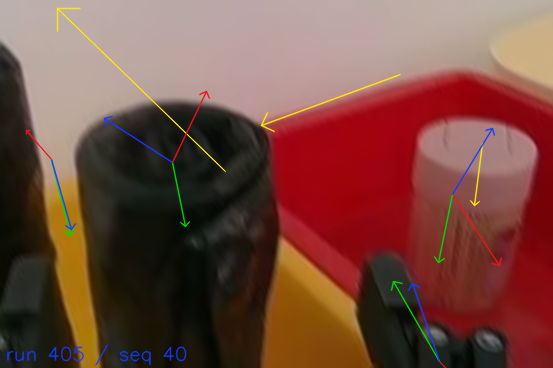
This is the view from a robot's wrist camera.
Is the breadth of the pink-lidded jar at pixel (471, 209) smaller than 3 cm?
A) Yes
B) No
B

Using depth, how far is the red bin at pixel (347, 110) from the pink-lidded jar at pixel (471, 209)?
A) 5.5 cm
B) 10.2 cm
B

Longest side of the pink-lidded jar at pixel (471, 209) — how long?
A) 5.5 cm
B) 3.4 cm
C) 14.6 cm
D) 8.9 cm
D

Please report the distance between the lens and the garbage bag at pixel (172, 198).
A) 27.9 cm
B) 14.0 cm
B

